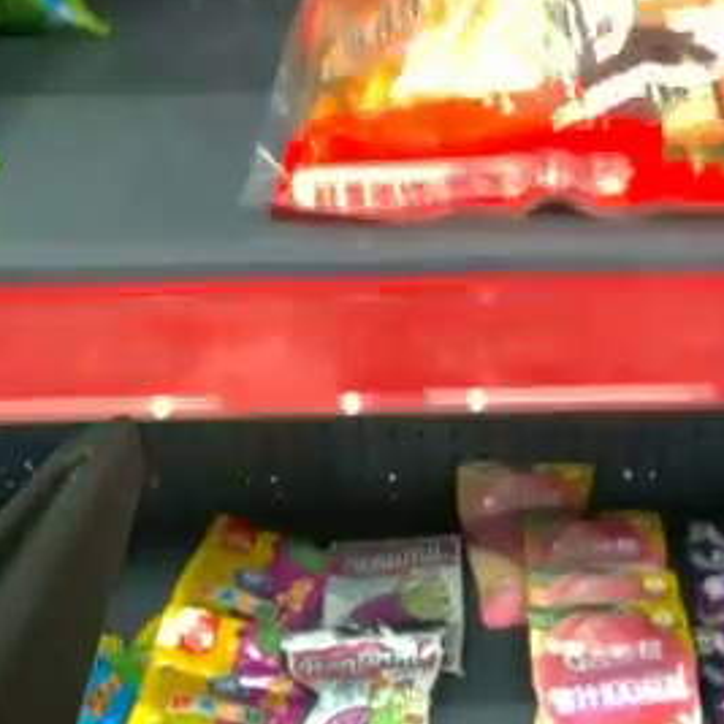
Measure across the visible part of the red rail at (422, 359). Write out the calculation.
Real size ≈ 3.9 cm
Opposite edges: (421, 278), (424, 411)
Apparent size = √((424 - 421)² + (411 - 278)²) = 133 px
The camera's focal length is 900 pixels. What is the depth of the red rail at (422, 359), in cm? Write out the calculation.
Depth = focal length × real size / apparent size = 900 × 3.9 / 133 = 26.4 cm
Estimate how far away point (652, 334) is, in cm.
26.9
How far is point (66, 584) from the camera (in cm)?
9.8
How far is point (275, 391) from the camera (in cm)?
27.0
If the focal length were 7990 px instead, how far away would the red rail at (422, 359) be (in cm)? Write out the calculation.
Depth = focal length × real size / apparent size = 7990 × 3.9 / 133 = 234.3 cm
